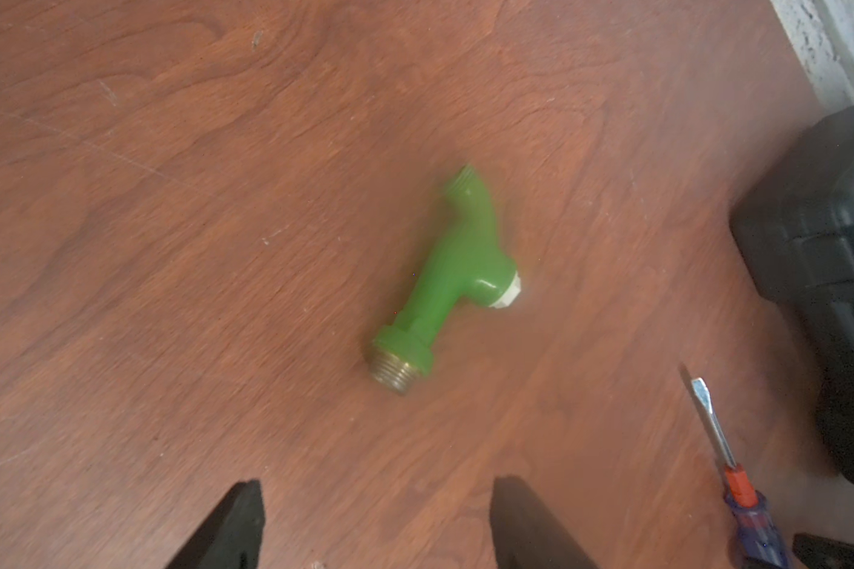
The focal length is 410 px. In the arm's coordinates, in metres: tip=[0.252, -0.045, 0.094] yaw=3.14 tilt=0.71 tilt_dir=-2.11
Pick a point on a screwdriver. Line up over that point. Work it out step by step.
Screwdriver: at (759, 536)
Going straight down, the gripper lands at: (302, 409)
Offset right in the picture ≈ 0.296 m
Offset up in the picture ≈ -0.099 m
Picture right, in the arm's axes = (cos(yaw), sin(yaw)) = (cos(3.14), sin(3.14)) = (-1.000, 0.002)
Picture up, in the arm's axes = (-sin(yaw), cos(yaw)) = (-0.002, -1.000)
Move = offset right * picture right + offset up * picture up = 0.296 * (-1.000, 0.002) + (-0.099) * (-0.002, -1.000) = (-0.296, 0.100) m
New position = tip + move = (0.252, -0.045) + (-0.296, 0.100) = (-0.044, 0.055) m
Distance to move = sqrt((-0.296)^2 + 0.100^2) = 0.312 m
Lined up already (within 0.02 m)? 0.312 >= 0.02, so no
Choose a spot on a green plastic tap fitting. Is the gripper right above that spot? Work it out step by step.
Green plastic tap fitting: at (468, 267)
Going straight down, the gripper lands at: (302, 409)
Offset right in the picture ≈ 0.069 m
Offset up in the picture ≈ 0.057 m
Picture right, in the arm's axes = (cos(yaw), sin(yaw)) = (cos(3.14), sin(3.14)) = (-1.000, 0.002)
Picture up, in the arm's axes = (-sin(yaw), cos(yaw)) = (-0.002, -1.000)
Move = offset right * picture right + offset up * picture up = 0.069 * (-1.000, 0.002) + 0.057 * (-0.002, -1.000) = (-0.069, -0.057) m
New position = tip + move = (0.252, -0.045) + (-0.069, -0.057) = (0.183, -0.102) m
Distance to move = sqrt((-0.069)^2 + (-0.057)^2) = 0.089 m
Lined up (within 0.02 m)? 0.089 >= 0.02, so no
